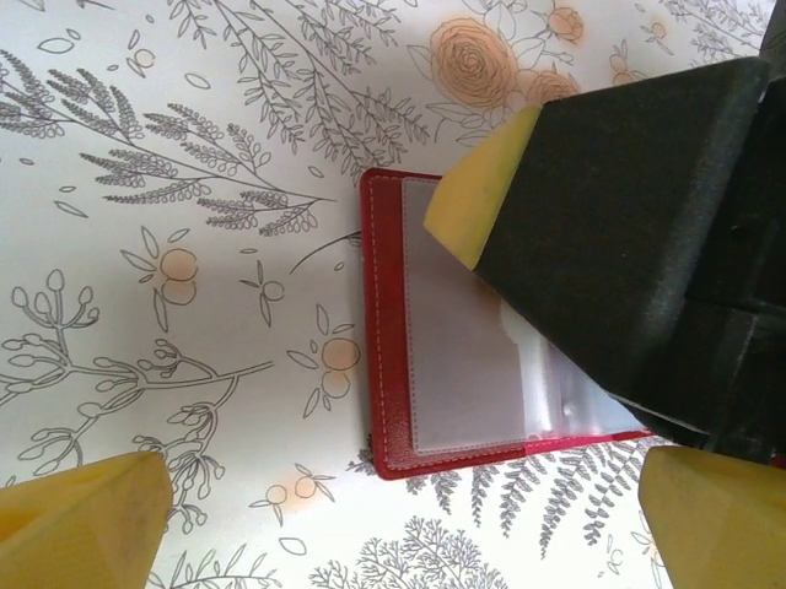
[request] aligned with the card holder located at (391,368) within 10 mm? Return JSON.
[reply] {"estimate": false}
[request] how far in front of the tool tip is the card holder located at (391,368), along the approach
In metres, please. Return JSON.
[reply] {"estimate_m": 0.064}
